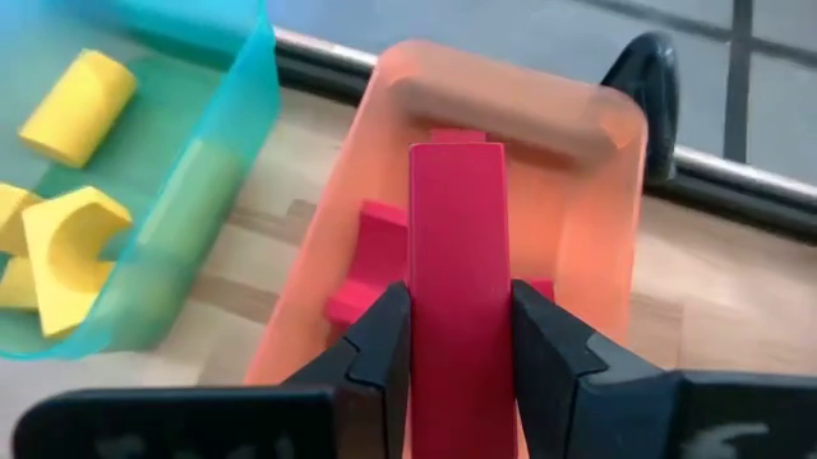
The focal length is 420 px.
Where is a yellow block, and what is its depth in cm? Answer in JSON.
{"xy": [64, 131], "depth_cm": 21.5}
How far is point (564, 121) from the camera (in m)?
0.21
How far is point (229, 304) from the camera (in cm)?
21.6
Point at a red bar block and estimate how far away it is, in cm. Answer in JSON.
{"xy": [464, 421], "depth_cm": 8.7}
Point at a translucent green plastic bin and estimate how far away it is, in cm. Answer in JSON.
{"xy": [197, 129], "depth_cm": 17.5}
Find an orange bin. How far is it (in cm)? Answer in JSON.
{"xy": [568, 125], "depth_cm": 21.5}
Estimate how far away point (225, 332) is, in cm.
21.1
